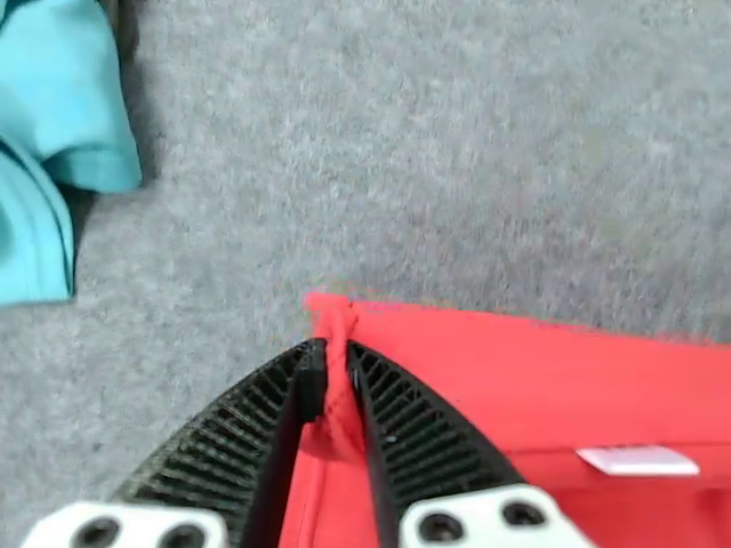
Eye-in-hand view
The camera sees the teal shirt at column 46, row 150 at a depth of 21cm.
Between point column 475, row 258 and point column 189, row 454, the object deeper in the scene is point column 475, row 258.
The photo places point column 660, row 182 at a depth of 28cm.
In camera coordinates, point column 80, row 57 has a depth of 21cm.
From the lens, point column 353, row 168 is about 25cm away.
The distance from the camera to point column 289, row 106 comes out to 25cm.
Point column 190, row 210 appears at a camera distance of 24cm.
The direct distance between point column 190, row 210 and the teal shirt at column 46, row 150 works out to 6cm.
